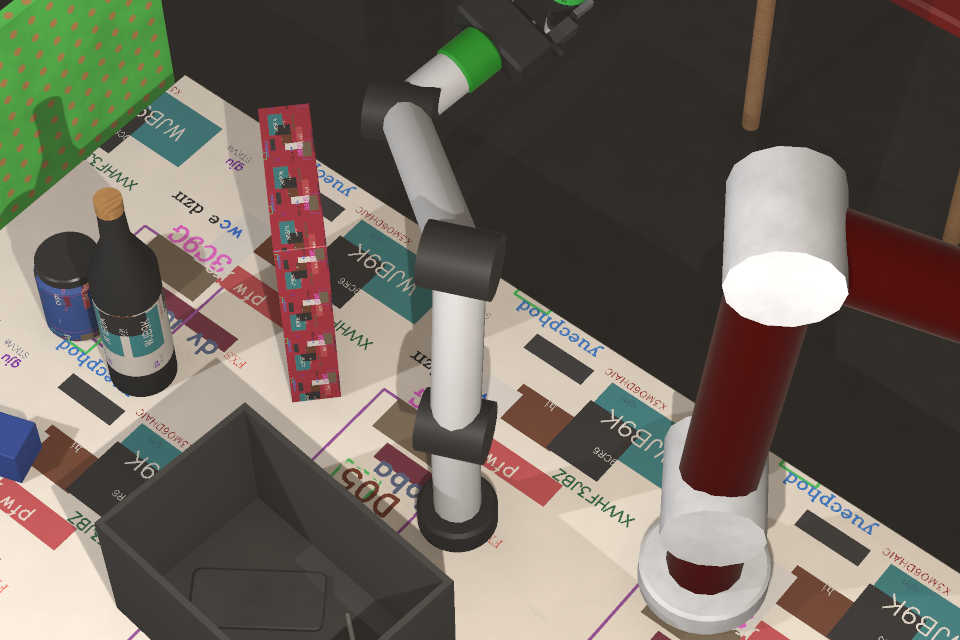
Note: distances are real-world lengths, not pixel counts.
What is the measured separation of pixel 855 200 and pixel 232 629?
63.31 inches

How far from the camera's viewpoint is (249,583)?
244.4cm

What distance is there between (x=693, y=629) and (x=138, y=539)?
57.5cm

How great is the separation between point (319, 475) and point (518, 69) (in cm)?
46.9

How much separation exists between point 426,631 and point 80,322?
591mm

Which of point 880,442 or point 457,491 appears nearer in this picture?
point 457,491

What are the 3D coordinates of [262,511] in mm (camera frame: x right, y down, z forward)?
(-233, 205, 2505)

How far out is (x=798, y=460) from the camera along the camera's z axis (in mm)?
3403

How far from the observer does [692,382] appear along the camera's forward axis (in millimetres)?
3486

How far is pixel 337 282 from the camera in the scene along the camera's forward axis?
105.92 inches

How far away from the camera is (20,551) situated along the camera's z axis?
248.1 centimetres

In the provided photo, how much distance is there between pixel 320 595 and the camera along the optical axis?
2.435m

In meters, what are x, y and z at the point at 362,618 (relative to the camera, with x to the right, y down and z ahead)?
(-0.122, 0.309, 2.428)

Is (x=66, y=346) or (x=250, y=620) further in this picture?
(x=66, y=346)

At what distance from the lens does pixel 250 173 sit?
2.788 metres

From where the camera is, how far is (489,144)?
3763 millimetres

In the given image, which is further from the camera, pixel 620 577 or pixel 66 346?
pixel 66 346
